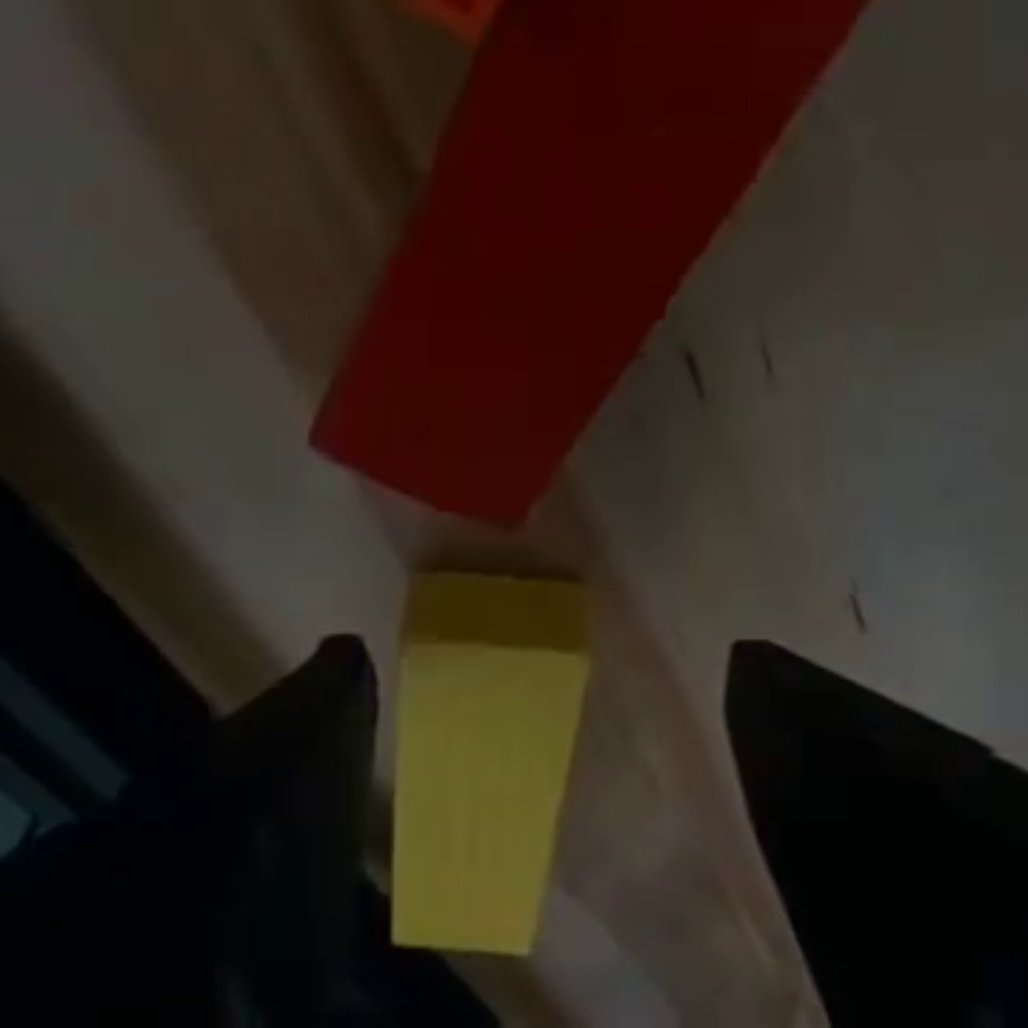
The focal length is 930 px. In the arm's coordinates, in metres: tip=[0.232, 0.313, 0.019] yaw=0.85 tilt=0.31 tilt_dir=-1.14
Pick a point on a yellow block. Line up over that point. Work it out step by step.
Yellow block: at (498, 641)
Going straight down, the gripper lands at: (576, 657)
Offset right in the image ≈ -0.010 m
Offset up in the image ≈ 0.002 m
Image right, in the arm's axes = (cos(yaw), sin(yaw)) = (cos(0.85), sin(0.85)) = (0.660, 0.751)
Image up, in the arm's axes = (-sin(yaw), cos(yaw)) = (-0.751, 0.660)
Move = offset right * image right + offset up * image up = -0.010 * (0.660, 0.751) + 0.002 * (-0.751, 0.660) = (-0.008, -0.006) m
Target = tip + move = (0.232, 0.313) + (-0.008, -0.006) = (0.224, 0.307) m
Length of the move = sqrt((-0.008)^2 + (-0.006)^2) = 0.010 m
Lined up already (within 0.02 m)? 0.010 < 0.02, so yes
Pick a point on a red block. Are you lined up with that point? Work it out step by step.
Red block: at (632, 95)
Going straight down, the gripper lands at: (576, 657)
Offset right in the image ≈ 0.001 m
Offset up in the image ≈ 0.064 m
Image right, in the arm's axes = (cos(yaw), sin(yaw)) = (cos(0.85), sin(0.85)) = (0.660, 0.751)
Image up, in the arm's axes = (-sin(yaw), cos(yaw)) = (-0.751, 0.660)
Move = offset right * image right + offset up * image up = 0.001 * (0.660, 0.751) + 0.064 * (-0.751, 0.660) = (-0.047, 0.043) m
Target = tip + move = (0.232, 0.313) + (-0.047, 0.043) = (0.185, 0.356) m
Length of the move = sqrt((-0.047)^2 + 0.043^2) = 0.064 m
Lined up (within 0.02 m)? 0.064 >= 0.02, so no
